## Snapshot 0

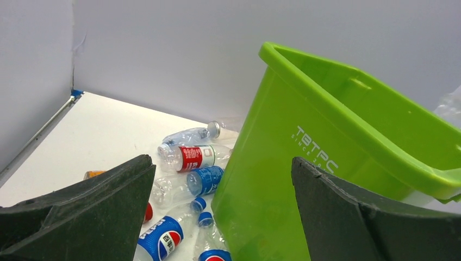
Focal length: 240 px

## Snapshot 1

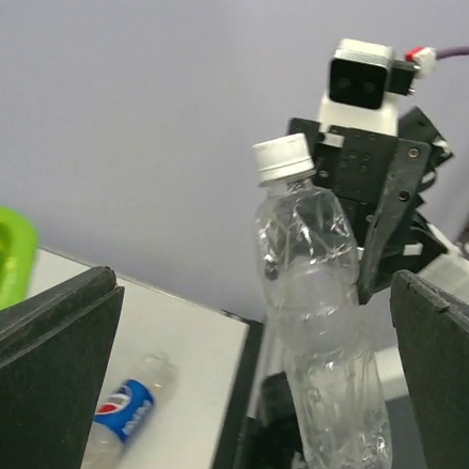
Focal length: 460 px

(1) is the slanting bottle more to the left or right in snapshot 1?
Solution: Right.
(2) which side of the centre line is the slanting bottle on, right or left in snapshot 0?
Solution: Left.
